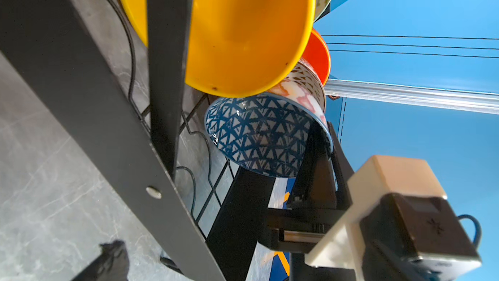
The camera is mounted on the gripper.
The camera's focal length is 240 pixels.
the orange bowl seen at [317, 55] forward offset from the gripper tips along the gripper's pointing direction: 23.5 centimetres
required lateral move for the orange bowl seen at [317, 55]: right
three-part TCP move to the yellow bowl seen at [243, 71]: left 0.1 centimetres, up 4.1 centimetres, forward 9.3 centimetres
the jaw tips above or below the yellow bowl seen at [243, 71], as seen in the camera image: below
